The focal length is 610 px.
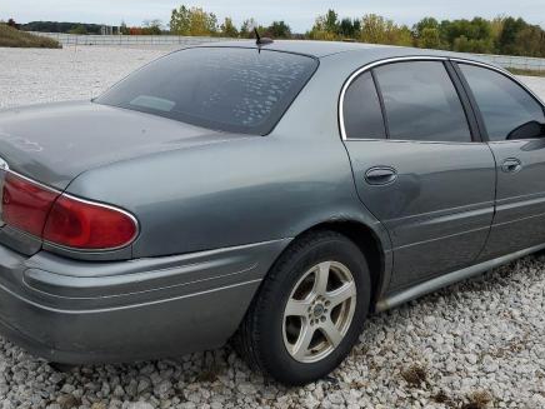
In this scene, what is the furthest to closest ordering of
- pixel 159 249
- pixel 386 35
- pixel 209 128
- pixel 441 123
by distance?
pixel 386 35, pixel 441 123, pixel 209 128, pixel 159 249

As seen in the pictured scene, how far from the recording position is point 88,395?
262 centimetres

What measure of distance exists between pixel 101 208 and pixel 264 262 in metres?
0.66

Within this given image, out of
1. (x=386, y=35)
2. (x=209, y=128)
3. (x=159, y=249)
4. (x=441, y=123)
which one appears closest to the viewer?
(x=159, y=249)

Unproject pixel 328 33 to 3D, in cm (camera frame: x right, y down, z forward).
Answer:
(700, -2149, 7720)

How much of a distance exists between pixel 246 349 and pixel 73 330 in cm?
75

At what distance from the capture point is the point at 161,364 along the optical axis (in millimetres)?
2857

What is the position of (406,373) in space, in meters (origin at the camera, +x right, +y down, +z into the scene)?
(0.64, 0.81, 2.92)

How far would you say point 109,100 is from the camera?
3.28m

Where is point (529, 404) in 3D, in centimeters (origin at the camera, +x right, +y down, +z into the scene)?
(116, 90, 272)

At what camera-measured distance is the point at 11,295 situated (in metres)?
2.19

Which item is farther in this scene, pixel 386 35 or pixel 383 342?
pixel 386 35

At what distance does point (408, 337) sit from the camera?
3.27 meters

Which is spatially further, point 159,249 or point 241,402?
point 241,402

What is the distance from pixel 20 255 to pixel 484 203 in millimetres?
2324

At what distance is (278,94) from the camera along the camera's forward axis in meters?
2.71

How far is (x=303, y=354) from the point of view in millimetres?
2701

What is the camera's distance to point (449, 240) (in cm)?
317

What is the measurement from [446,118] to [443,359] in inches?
49.3

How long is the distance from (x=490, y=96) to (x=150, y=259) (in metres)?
2.38

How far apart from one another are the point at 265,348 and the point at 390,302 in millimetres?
817

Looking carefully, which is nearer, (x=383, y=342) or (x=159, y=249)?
(x=159, y=249)

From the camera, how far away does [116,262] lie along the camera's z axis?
2088 millimetres
